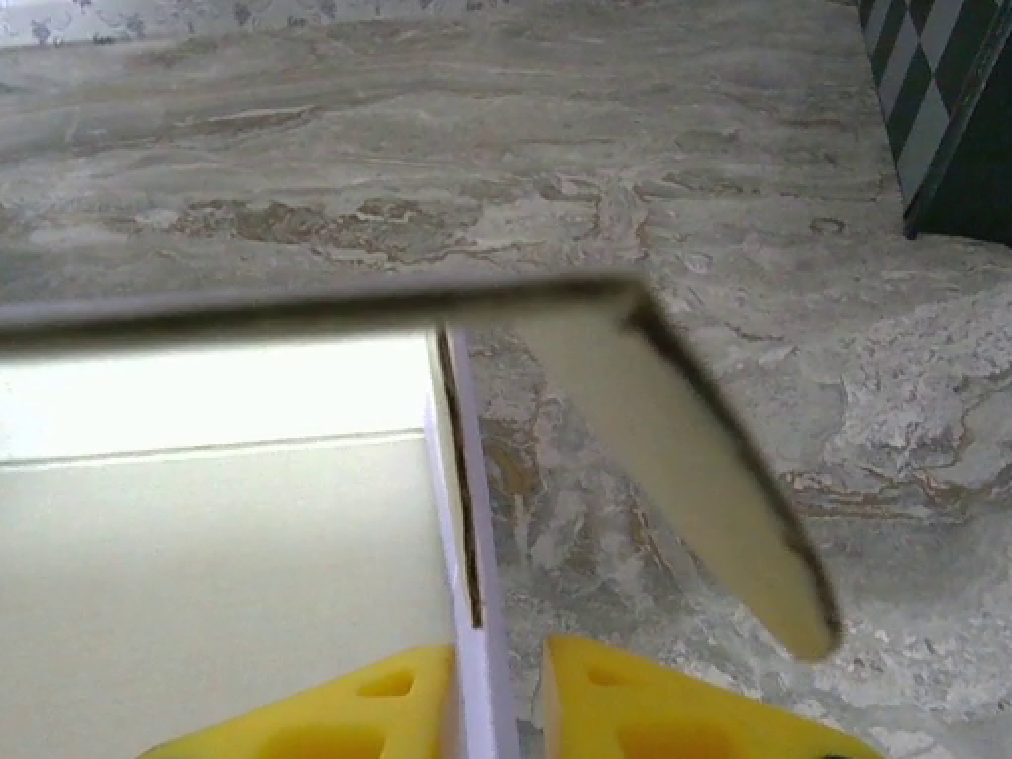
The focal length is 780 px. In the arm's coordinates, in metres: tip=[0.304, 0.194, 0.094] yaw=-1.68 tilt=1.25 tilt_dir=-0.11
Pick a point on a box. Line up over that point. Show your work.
Box: at (149, 516)
Where the gripper would land: below the image
Gap right in the image ≈ -0.091 m
Gap up in the image ≈ 0.079 m
Image right, in the arm's axes = (cos(yaw), sin(yaw)) = (cos(-1.68), sin(-1.68)) = (-0.109, -0.994)
Image up, in the arm's axes = (-sin(yaw), cos(yaw)) = (0.994, -0.109)
Move = gap right · image right + gap up · image up = -0.091 · (-0.109, -0.994) + 0.079 · (0.994, -0.109) = (0.088, 0.082) m
New position = tip + move = (0.304, 0.194) + (0.088, 0.082) = (0.392, 0.276) m
Distance to move = √(0.088² + 0.082²) = 0.120 m
Lined up before moving (within 0.02 m)? 0.120 ≥ 0.02, so no
